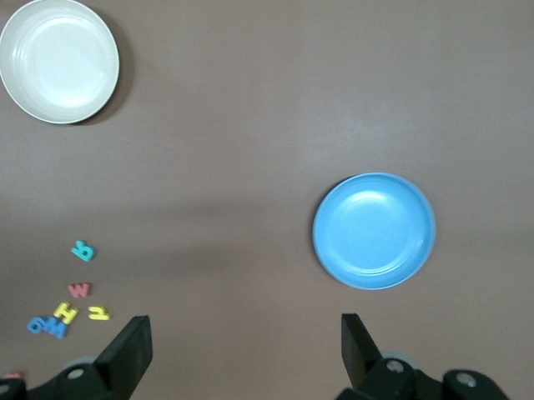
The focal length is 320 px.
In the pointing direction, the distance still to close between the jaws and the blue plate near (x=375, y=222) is 0.384 m.
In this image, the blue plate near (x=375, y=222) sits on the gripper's right.
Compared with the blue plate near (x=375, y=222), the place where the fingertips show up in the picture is lower.
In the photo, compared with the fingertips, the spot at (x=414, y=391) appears lower.
